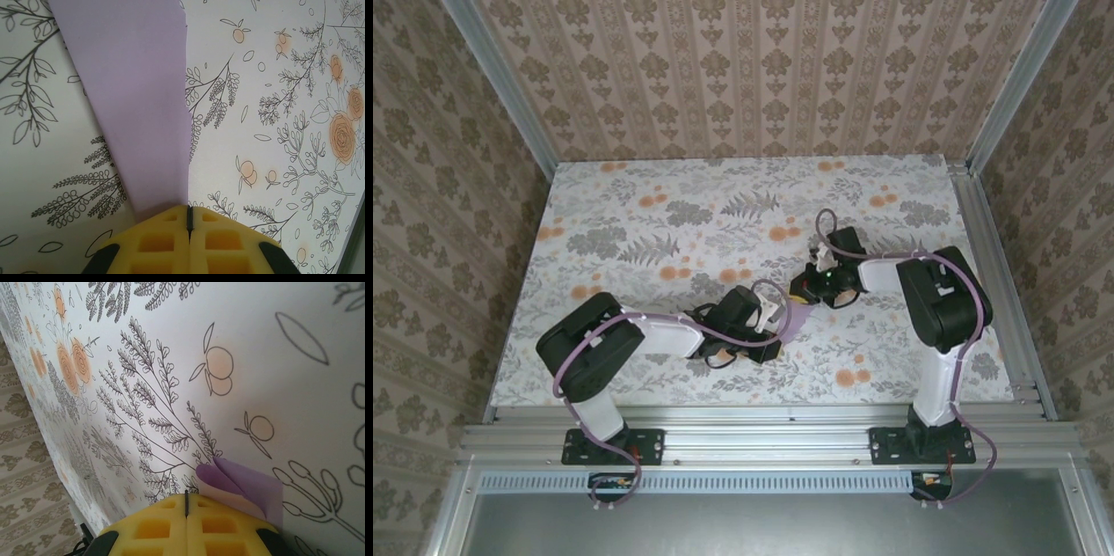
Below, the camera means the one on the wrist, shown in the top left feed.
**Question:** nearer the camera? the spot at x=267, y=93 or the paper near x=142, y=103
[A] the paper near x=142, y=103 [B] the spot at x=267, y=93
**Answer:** [A]

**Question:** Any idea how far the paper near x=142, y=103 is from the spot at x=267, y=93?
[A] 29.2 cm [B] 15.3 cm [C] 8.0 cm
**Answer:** [C]

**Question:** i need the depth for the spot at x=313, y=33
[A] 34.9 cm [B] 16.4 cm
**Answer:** [B]

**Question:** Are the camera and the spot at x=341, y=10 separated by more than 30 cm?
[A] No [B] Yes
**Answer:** [A]

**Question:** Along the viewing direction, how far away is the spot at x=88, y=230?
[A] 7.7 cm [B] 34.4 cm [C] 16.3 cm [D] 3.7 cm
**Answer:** [A]

